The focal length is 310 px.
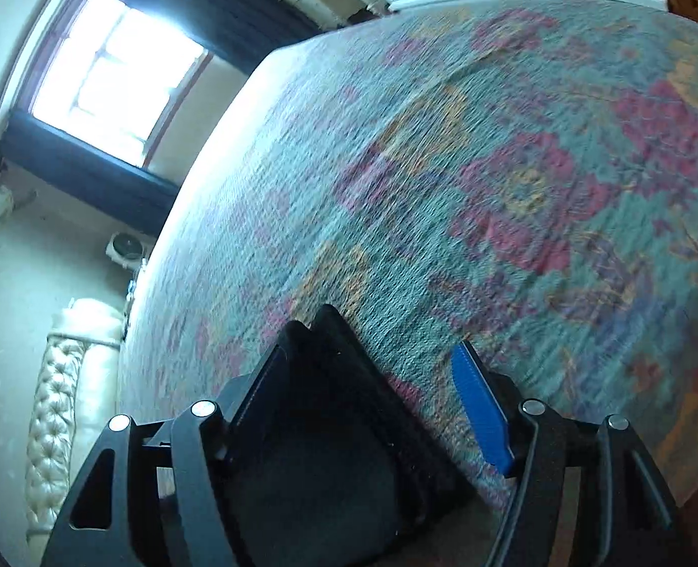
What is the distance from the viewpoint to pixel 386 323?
15.9cm

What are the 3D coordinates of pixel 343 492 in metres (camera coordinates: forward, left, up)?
(0.131, 0.005, -0.107)

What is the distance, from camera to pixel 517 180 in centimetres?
12.7

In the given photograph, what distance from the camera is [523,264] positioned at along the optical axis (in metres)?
0.114

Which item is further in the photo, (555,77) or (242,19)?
(242,19)

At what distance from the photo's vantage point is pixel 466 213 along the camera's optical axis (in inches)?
5.64

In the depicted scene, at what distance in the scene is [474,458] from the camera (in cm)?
10.3

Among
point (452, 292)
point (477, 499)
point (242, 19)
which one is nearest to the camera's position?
point (477, 499)

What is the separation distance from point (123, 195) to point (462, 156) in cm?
326.7

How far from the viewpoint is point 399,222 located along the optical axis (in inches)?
6.93

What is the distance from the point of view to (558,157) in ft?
0.367

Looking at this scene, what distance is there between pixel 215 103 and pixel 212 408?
315.5 centimetres

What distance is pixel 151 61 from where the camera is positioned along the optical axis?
6.302 ft

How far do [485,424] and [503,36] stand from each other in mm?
255

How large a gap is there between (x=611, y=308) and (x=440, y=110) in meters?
0.167

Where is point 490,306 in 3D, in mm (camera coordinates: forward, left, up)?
(120, -59, -10)

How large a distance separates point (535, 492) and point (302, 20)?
325.9 centimetres

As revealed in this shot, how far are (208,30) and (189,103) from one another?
74.8 cm

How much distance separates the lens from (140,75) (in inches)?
76.94

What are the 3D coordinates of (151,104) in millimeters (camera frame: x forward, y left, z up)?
(2204, 2004, 1705)

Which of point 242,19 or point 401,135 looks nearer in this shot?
point 401,135

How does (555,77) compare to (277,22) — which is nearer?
(555,77)

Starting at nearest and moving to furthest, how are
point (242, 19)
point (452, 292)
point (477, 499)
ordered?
point (477, 499), point (452, 292), point (242, 19)
